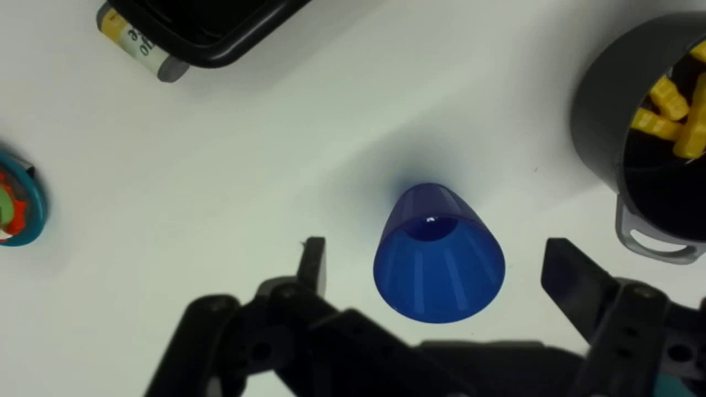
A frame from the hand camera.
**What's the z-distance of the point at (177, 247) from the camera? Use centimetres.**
36.2

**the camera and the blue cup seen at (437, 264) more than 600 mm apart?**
nope

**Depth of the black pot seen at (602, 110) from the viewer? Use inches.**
9.5

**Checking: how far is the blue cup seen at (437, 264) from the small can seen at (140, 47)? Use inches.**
9.6

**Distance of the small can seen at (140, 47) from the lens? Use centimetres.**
25.5

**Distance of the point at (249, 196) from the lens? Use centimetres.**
33.2

